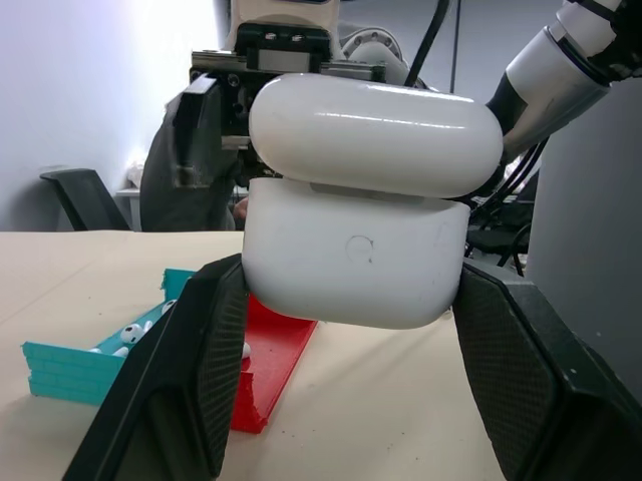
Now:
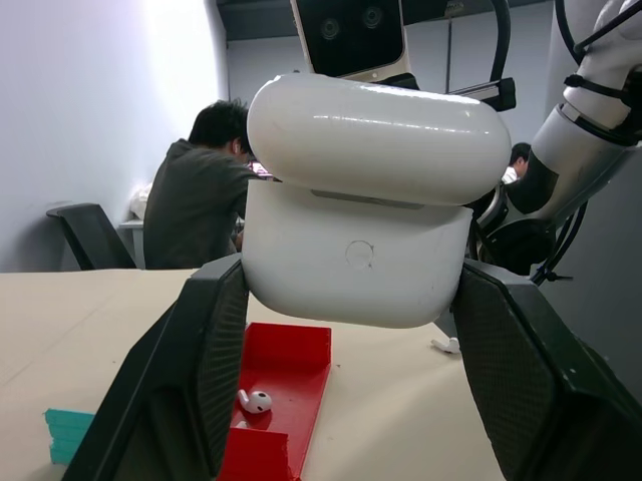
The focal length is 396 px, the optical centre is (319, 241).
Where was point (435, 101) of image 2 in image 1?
on the gripper
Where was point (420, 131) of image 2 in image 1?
moved
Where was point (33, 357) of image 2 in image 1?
[19, 304]
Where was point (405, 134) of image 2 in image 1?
moved
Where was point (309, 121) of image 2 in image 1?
moved
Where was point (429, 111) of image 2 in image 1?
on the gripper
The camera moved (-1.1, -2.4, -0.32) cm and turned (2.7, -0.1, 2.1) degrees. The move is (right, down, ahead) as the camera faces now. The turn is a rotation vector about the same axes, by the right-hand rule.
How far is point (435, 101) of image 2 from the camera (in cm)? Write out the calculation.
Match in image 1: it moves with the camera, so can't triangulate
Estimated depth ≈ 7.8 cm
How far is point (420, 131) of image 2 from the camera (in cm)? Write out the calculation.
Match in image 1: it moved, so can't triangulate
Estimated depth ≈ 7.4 cm
